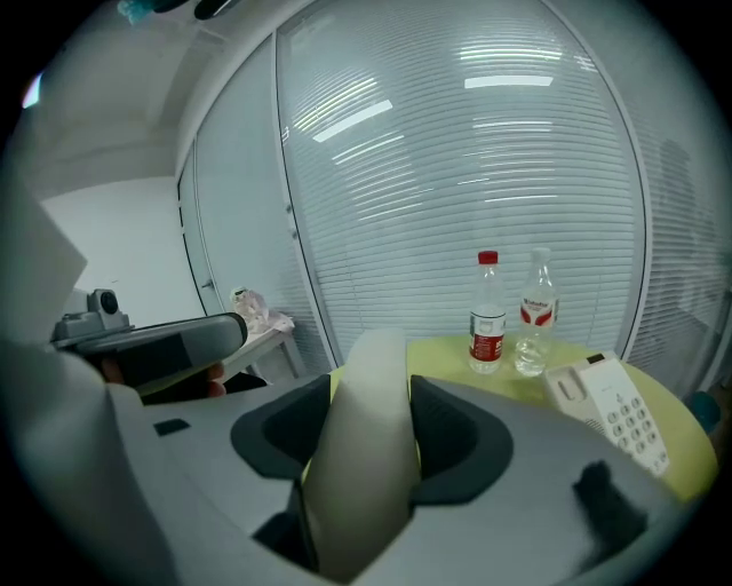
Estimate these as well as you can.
1. What's the z-distance of the handset from the camera (cm)? Tell me briefly.
The handset is at a depth of 7.7 cm.
2. From where this photo was taken, how far away is the spot at column 299, row 256 (cm)? Answer in a sentence.
Relative to the camera, the spot at column 299, row 256 sits at a depth of 60.3 cm.
3. How far away from the viewer does the spot at column 233, row 185 sit (cm)? Answer in a sentence.
By my estimate, the spot at column 233, row 185 is 69.1 cm from the camera.
